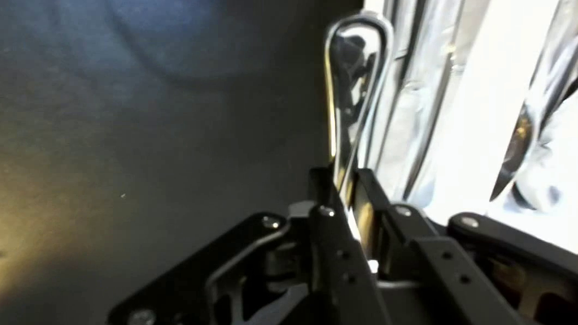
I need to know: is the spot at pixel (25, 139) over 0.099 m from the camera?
Yes.

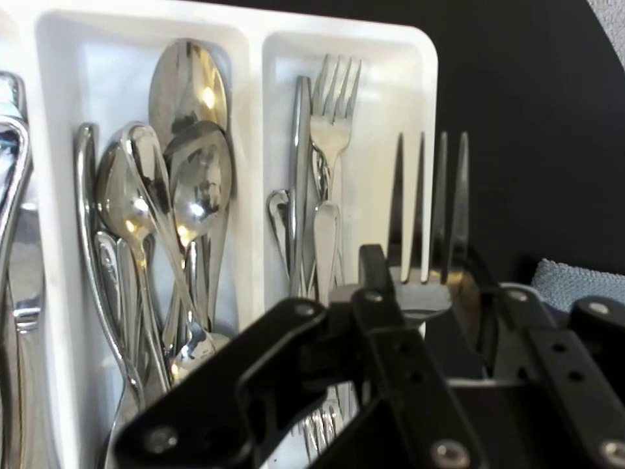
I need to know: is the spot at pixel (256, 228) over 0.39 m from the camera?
No.

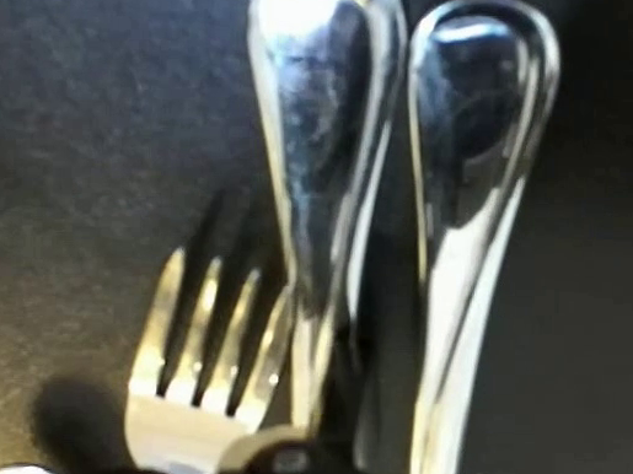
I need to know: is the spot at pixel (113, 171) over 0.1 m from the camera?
Yes.

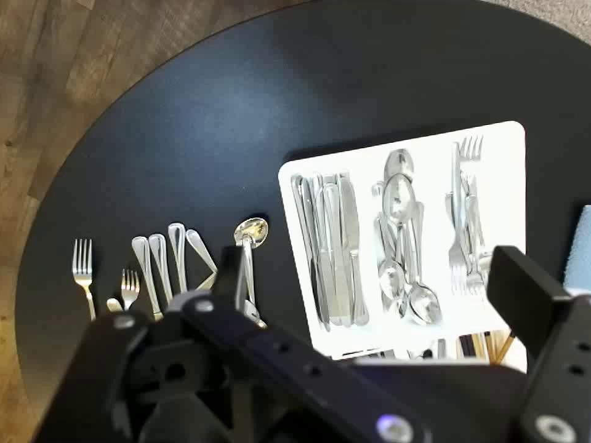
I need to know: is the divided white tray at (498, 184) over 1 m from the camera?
No.

